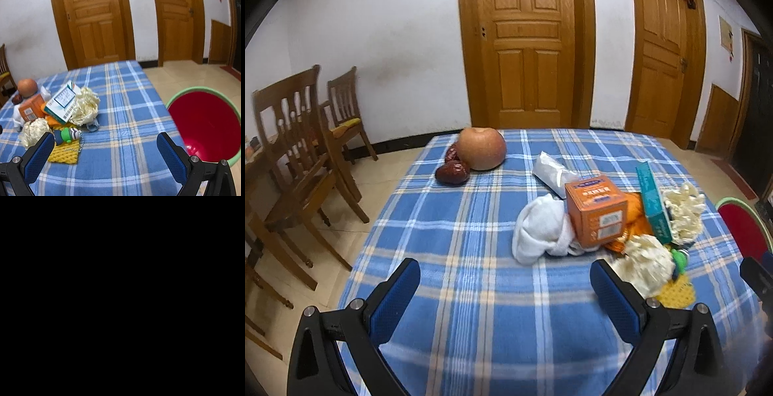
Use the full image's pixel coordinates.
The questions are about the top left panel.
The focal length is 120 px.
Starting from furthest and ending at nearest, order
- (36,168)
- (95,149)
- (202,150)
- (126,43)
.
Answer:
(126,43) → (202,150) → (95,149) → (36,168)

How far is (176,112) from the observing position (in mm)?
330

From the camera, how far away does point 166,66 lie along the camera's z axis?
1.80 m

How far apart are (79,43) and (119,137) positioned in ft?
5.76

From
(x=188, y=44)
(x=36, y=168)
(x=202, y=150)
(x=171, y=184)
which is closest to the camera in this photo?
(x=36, y=168)

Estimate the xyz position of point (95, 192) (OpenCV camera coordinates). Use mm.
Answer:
(-29, 125, 123)

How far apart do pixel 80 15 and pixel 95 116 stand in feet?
5.67

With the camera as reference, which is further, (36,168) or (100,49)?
(100,49)

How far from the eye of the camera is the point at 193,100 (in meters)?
0.32

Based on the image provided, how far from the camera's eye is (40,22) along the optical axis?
1.10 m

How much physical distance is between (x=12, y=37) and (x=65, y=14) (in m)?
0.88

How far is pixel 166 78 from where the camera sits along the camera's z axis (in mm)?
1479

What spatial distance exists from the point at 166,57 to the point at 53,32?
177.5cm

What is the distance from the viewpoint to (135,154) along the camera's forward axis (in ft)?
0.55

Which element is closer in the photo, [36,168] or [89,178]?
[36,168]

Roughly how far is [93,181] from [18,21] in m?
1.98

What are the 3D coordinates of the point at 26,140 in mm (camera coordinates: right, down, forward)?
(-152, 70, 147)

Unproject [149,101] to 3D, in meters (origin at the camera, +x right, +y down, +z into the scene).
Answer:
(0.064, 0.007, 0.266)

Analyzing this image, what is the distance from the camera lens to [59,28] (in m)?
1.23

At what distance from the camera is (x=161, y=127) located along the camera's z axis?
20.6cm

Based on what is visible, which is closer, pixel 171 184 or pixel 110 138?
pixel 171 184

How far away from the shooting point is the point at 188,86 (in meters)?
1.30

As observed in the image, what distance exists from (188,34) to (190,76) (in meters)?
0.87
